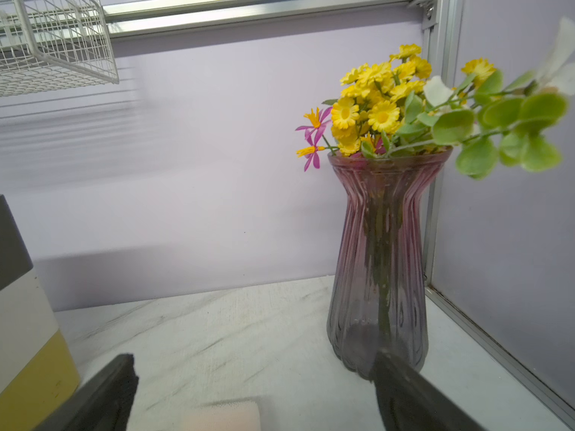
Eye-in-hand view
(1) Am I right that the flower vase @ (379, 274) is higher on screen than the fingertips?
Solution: Yes.
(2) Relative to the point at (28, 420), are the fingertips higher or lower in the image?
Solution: The fingertips are higher in the image.
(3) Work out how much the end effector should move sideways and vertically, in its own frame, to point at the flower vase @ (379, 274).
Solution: The gripper should go 12.0 cm to the right and 6.2 cm down.
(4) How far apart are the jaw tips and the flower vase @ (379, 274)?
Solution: 19.1 cm from the fingertips.
